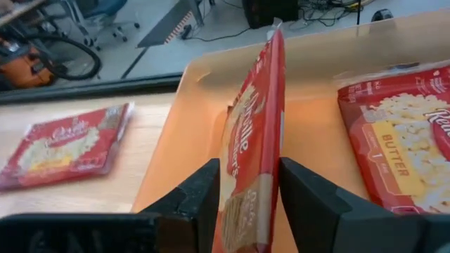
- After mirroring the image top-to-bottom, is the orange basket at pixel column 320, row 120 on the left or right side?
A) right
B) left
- A
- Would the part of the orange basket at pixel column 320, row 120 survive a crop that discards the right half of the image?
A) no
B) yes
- A
